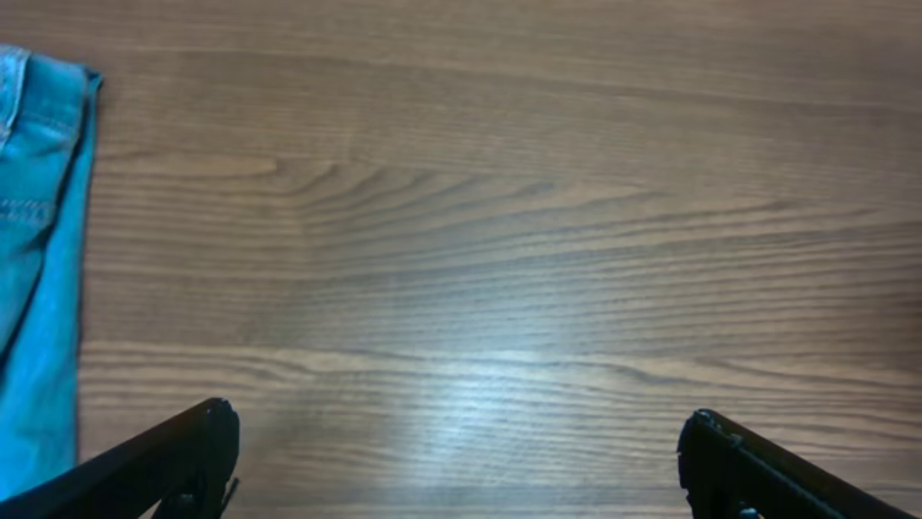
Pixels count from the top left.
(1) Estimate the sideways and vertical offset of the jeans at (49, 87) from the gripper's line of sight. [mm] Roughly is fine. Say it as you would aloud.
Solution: two hundred thirty millimetres left and forty-five millimetres up
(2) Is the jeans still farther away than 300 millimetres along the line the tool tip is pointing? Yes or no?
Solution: no
